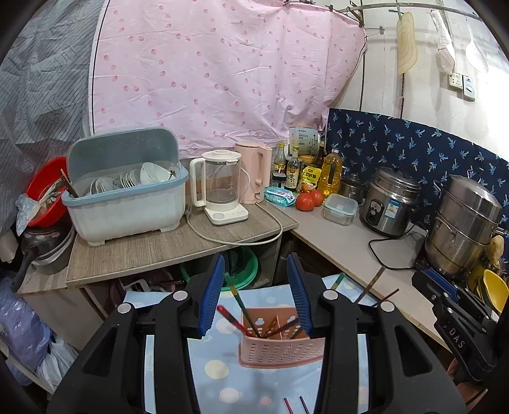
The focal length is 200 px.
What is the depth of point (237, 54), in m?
0.670
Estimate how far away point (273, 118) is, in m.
0.955
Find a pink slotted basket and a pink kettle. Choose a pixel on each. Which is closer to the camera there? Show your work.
Pink slotted basket: pixel (278, 351), depth ≈ 26.1 cm
Pink kettle: pixel (257, 157), depth ≈ 74.0 cm
Depths: 26.1 < 74.0
Answer: pink slotted basket
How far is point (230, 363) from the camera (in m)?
0.301
